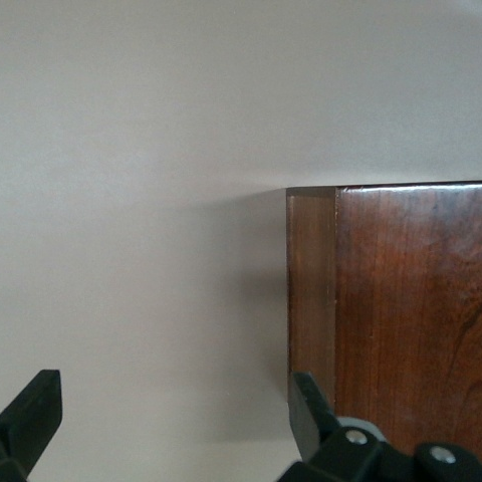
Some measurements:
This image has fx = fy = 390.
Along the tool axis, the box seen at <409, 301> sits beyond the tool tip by 8.7 in.
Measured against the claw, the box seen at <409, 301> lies right.
